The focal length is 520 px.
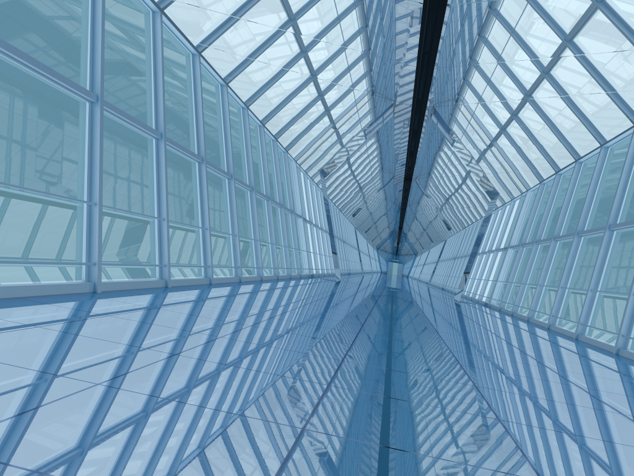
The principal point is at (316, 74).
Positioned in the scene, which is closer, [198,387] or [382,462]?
[382,462]

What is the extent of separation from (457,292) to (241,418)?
21.6m

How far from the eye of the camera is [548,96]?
9238 mm

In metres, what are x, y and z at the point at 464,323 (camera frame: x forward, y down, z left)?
(9.66, 4.59, -2.72)

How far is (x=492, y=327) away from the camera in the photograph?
9816 millimetres

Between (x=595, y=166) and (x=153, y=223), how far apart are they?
80.2 ft

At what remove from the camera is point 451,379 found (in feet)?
13.3

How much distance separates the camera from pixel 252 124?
111 ft

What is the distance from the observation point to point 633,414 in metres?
3.79

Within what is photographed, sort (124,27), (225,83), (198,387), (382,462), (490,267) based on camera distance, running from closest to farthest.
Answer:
(382,462) → (198,387) → (225,83) → (490,267) → (124,27)

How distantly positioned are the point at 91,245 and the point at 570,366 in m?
5.64

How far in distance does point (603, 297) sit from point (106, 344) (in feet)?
88.3

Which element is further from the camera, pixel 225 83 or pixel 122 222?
pixel 122 222

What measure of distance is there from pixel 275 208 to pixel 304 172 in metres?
8.63

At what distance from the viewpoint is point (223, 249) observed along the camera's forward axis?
26.1 m

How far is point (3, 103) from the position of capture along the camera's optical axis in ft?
140

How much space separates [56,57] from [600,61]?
43.9 metres

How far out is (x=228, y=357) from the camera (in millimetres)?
3560

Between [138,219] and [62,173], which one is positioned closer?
[138,219]

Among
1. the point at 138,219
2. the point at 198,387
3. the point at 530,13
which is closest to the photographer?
the point at 198,387

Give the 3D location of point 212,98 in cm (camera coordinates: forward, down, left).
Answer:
(3536, 160, 704)

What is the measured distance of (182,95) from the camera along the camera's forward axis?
3621 centimetres

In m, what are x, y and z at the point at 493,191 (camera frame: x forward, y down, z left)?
(20.41, 4.54, -6.86)
